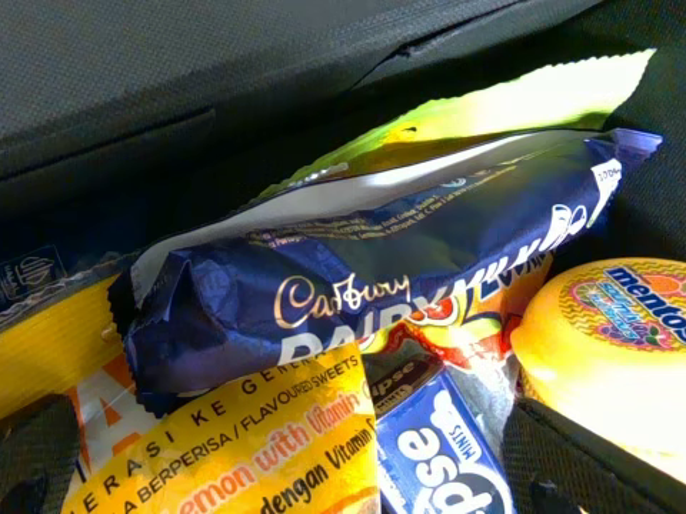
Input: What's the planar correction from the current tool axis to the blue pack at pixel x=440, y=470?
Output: It's 4.5 cm to the right and 4.1 cm down.
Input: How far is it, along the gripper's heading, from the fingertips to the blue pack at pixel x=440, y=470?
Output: 2.2 cm.
